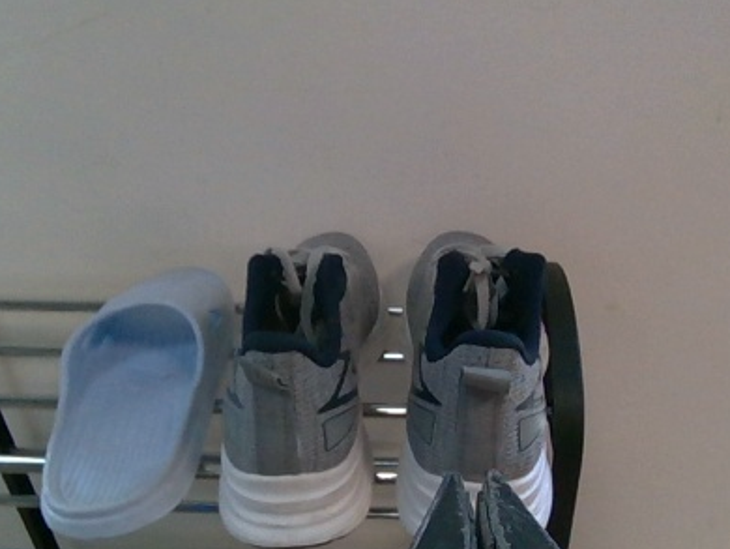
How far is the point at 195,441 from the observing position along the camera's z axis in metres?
0.43

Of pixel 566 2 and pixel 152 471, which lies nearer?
pixel 152 471

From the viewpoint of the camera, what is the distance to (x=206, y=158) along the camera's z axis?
573 millimetres

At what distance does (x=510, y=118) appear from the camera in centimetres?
53.8

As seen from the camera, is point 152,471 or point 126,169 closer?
point 152,471

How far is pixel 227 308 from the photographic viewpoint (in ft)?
1.78

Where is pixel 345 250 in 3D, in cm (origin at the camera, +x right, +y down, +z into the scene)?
(-1.3, -1.7, 53.0)

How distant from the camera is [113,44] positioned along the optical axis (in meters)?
0.54

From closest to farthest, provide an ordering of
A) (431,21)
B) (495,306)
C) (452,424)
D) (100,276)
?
(452,424) < (495,306) < (431,21) < (100,276)

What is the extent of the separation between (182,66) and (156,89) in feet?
0.09

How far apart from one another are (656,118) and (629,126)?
0.02 meters

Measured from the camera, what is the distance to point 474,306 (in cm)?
40.3

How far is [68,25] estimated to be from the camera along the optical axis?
1.763ft

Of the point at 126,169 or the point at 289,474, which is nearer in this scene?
the point at 289,474

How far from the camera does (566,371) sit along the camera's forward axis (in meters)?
0.40

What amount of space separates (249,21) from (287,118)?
70mm

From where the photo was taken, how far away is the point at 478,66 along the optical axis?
52.2cm

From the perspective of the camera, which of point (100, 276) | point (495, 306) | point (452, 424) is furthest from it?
point (100, 276)

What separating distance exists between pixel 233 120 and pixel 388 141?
0.11 m

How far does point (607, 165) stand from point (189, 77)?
30.8 cm

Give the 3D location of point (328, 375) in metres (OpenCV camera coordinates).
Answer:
(-0.017, 0.048, 0.355)

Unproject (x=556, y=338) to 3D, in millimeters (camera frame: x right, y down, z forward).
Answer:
(105, 35, 401)

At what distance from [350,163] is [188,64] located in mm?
132
